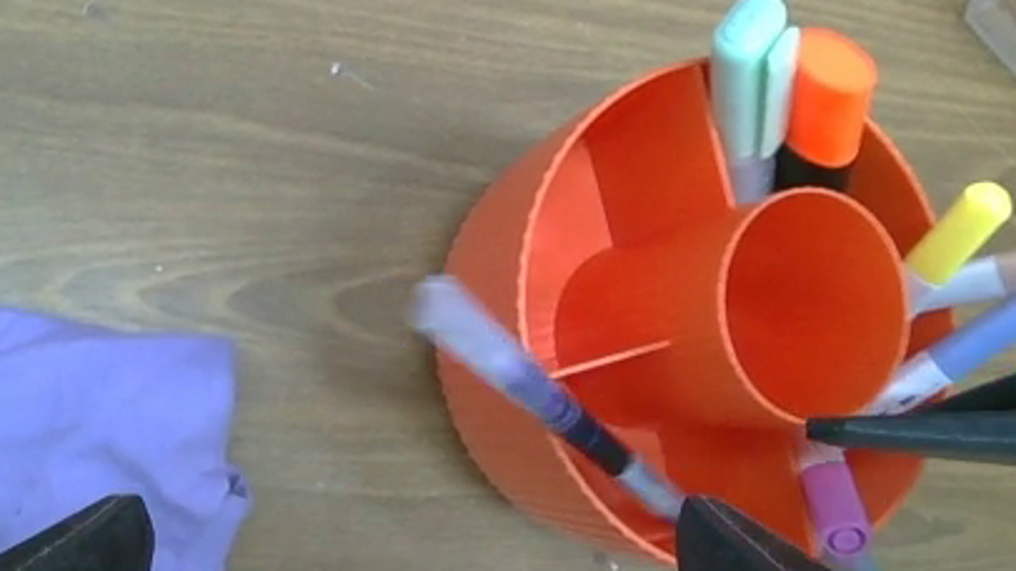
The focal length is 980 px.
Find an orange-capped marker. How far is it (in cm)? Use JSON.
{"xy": [837, 71], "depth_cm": 26.0}
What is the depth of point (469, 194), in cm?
35.1
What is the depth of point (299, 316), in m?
0.328
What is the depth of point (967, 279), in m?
0.286
